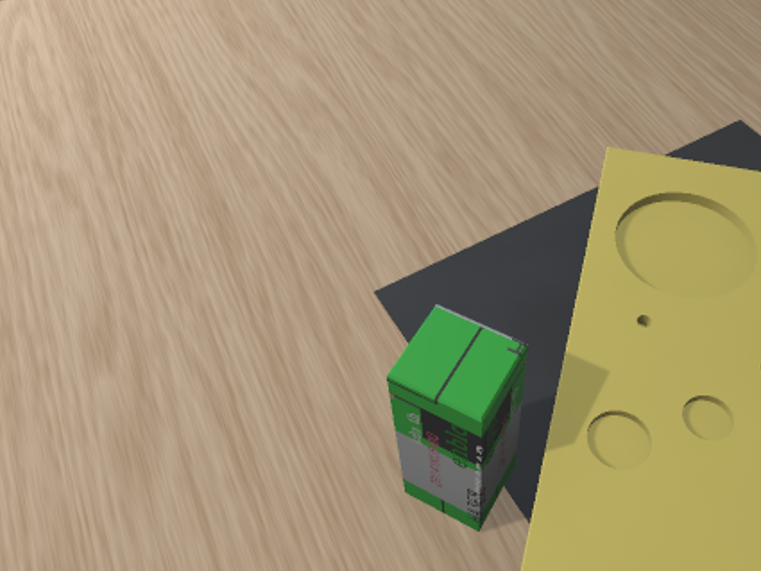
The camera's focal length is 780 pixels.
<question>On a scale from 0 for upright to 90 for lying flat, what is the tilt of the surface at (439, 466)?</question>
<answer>0°</answer>
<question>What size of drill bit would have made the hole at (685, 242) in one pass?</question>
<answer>5.3cm</answer>
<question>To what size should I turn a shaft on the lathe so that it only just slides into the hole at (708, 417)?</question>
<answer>1.6cm</answer>
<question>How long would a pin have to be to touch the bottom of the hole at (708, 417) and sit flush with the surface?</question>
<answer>0.3cm</answer>
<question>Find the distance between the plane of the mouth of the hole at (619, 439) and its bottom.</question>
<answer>0.3cm</answer>
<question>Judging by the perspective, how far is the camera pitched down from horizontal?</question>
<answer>52°</answer>
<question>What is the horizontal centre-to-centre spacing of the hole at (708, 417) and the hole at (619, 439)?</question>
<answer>3.1cm</answer>
